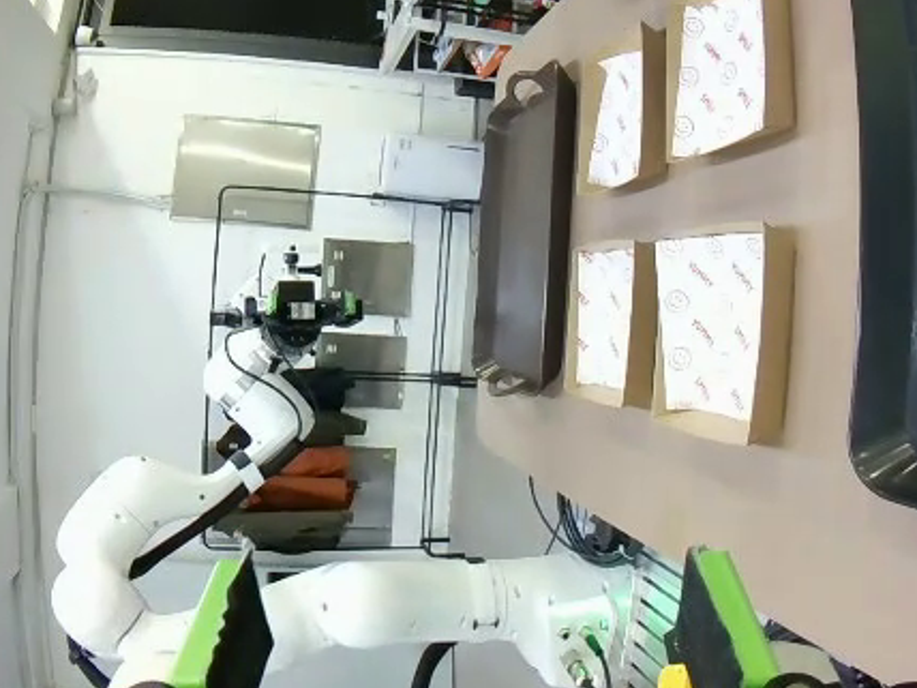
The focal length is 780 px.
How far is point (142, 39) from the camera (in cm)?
407.4
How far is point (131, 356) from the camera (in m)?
3.98
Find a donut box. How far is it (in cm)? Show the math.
Position in the image: (611, 313)
Endpoints: (607, 406), (617, 241)
Apparent span = sqrt((617 - 607)^2 + (406 - 241)^2) = 165 px
True span: about 14.8 cm
Distance = focal length * true span / apparent span = 780 * 14.8 / 165 = 70.0 cm
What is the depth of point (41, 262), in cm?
385.8
